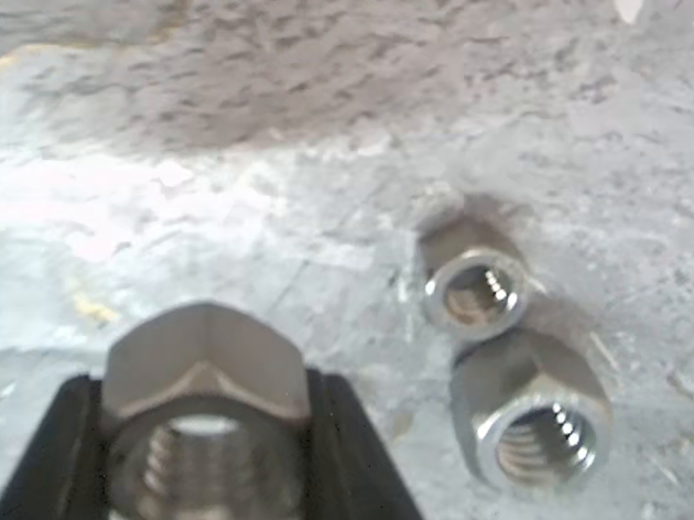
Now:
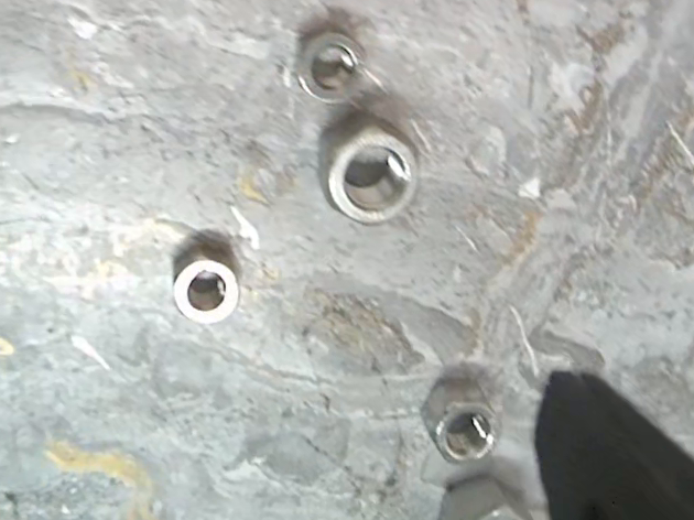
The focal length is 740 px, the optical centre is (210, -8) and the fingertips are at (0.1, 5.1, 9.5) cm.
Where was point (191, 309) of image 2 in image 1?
out of view
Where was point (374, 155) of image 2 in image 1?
[541, 412]
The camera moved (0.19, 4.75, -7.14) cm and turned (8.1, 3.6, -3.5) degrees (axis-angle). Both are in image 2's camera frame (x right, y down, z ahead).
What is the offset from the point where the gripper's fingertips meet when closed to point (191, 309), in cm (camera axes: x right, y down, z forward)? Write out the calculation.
Match in image 1: out of view, so can't triangulate
Depth ≈ 19.5 cm
Right of the camera ≈ -0.5 cm
Down from the camera ≈ 7.8 cm
Offset = (right, down, depth) - fingertips = (-0.5, 7.8, 19.5) - (0.1, 5.1, 9.5) = (-0.6, 2.7, 10.0) cm
Between the fingers? no
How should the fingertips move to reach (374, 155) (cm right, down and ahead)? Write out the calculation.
Match in image 1: (541, 412)
Lens distortion: small
Without the rotation = (541, 412) rotated by (-8.1, -3.6, 3.5) degrees = (485, 570)
Parallax in y = 570 - 155 = 415 px
Pixels from centre = 570 - (-8) = 578 px
Depth = (focal length · move down - pixels from centre · move ahead) / parallax = (740 · 4.75 - 578 · (-7.14)) / 415 = (3515 - (-4126.92)) / 415 = 7641.92 / 415 = 18.4 cm
Right of the camera ≈ 4.1 cm
Down from the camera ≈ 3.8 cm
Offset = (right, down, depth) - fingertips = (4.1, 3.8, 18.4) - (0.1, 5.1, 9.5) = (4.0, -1.3, 8.9) cm
Between the fingers? no
